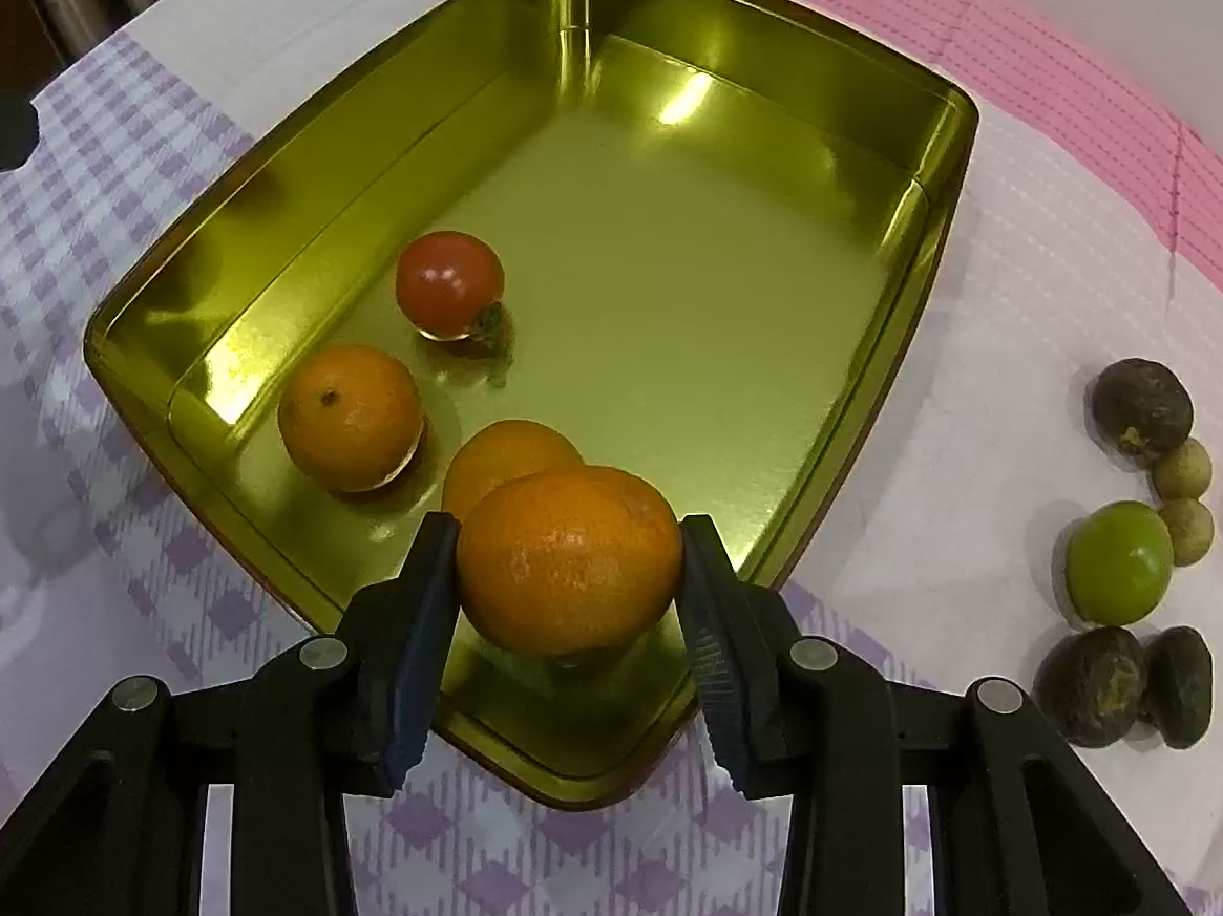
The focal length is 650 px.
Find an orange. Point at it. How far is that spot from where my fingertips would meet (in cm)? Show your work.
Where the fingertips would meet: pixel (570, 544), depth ≈ 12.9 cm
Orange: pixel (568, 558), depth ≈ 9.5 cm
Ahead = object depth - fingertip depth = 9.5 - 12.9 = -3.4 cm
Right of the fingertips ≈ -0.1 cm
Down from the fingertips ≈ -0.7 cm
Straight-line distance = sqrt(ahead^2 + right^2 + down^2) = sqrt((-3.4)^2 + (-0.1)^2 + (-0.7)^2) = 3.5 cm
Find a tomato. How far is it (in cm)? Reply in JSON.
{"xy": [447, 282], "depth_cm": 17.0}
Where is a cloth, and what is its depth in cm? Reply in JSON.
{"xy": [960, 387], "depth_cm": 17.9}
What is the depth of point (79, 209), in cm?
23.1
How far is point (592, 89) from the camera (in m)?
0.238
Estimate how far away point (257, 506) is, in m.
0.169
